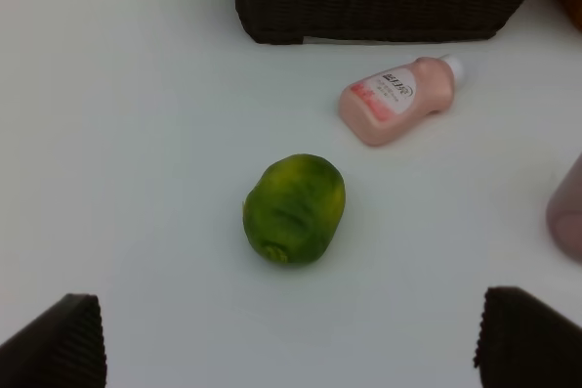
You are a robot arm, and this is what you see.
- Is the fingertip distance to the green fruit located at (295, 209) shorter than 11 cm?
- no
